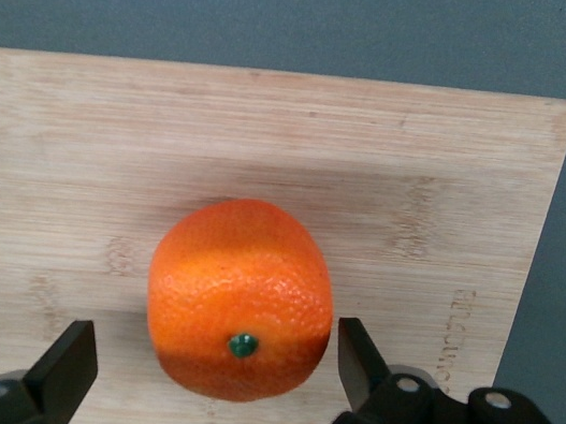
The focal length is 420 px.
need width of the orange
5.9 cm
Work out which of the wooden cutting board and the orange is closer to the camera.
The orange
Calculate the distance from the wooden cutting board at (49, 167) to the orange at (240, 296).
10.0 cm
